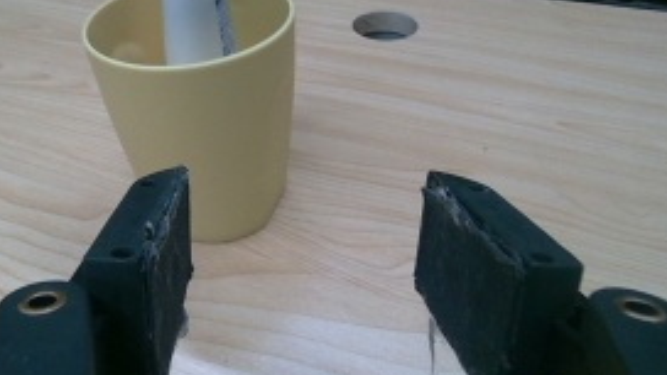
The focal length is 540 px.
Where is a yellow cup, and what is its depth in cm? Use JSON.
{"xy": [202, 113], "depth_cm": 19.9}
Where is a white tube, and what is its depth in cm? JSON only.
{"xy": [199, 33], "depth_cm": 20.3}
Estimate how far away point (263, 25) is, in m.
0.246
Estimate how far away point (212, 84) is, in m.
0.191
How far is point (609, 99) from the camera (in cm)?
32.1
